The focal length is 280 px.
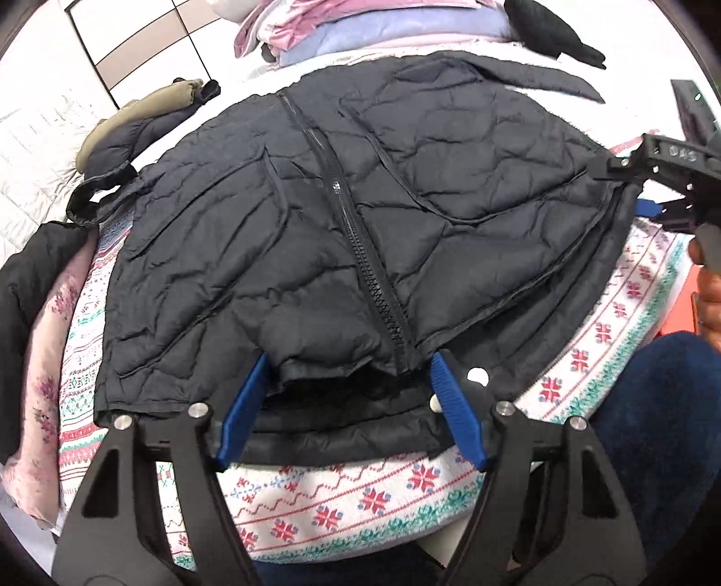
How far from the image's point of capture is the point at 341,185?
203 mm

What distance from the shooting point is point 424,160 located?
7.97 inches

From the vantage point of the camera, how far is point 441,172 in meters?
0.190

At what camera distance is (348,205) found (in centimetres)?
19.0

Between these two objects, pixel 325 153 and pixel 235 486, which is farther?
pixel 325 153

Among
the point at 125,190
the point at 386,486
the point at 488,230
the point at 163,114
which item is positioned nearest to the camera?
the point at 386,486

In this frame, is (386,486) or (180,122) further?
(180,122)

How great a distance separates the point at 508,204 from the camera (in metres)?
0.165

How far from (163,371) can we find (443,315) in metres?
0.192

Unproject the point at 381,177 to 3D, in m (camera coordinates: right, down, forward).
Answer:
(0.024, -0.085, 0.202)

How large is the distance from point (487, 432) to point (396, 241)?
124 millimetres

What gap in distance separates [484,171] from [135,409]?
1.048ft

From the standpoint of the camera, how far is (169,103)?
0.651 meters

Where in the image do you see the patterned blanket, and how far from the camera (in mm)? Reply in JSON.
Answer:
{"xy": [374, 496], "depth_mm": 112}

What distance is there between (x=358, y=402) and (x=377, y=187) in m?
0.149

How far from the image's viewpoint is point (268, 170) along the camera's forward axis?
0.227 m

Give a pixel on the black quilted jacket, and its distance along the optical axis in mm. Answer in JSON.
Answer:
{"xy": [343, 217], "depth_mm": 185}

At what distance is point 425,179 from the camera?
192 mm

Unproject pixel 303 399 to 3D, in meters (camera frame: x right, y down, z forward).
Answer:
(-0.025, 0.060, 0.141)
